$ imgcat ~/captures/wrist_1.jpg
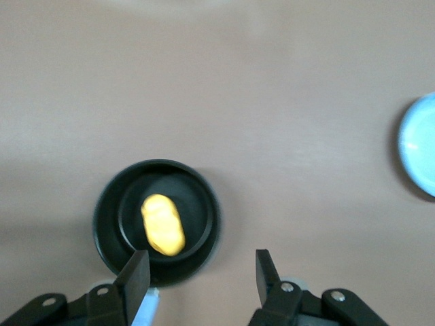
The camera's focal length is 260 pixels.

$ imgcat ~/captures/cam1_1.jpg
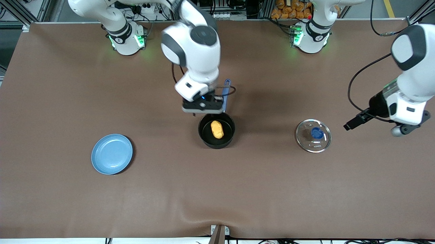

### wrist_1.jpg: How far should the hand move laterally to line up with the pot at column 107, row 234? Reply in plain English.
The arm's lateral step to align the jaws with the pot at column 107, row 234 is 14.7 cm to the left.

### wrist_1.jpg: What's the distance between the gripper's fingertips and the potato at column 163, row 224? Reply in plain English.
The potato at column 163, row 224 is located 22.0 cm from the end effector's fingertips.

